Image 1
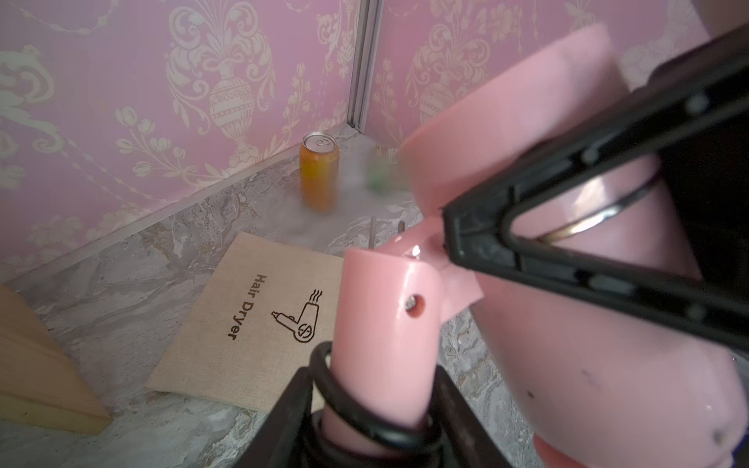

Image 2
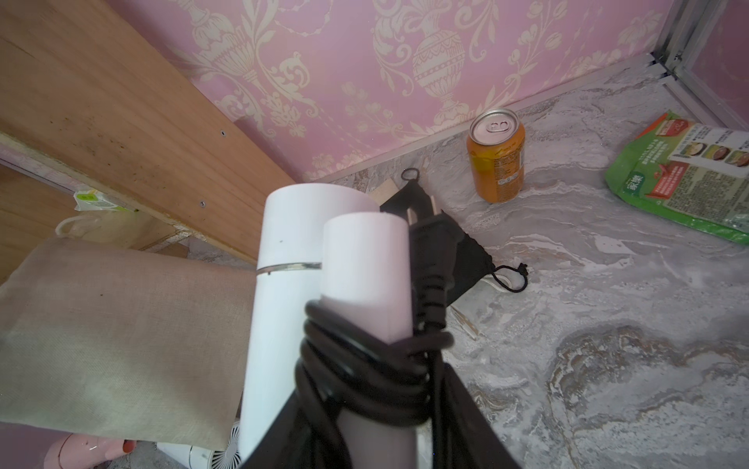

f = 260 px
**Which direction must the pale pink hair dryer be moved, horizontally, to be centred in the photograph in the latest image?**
right

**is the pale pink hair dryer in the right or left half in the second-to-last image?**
right

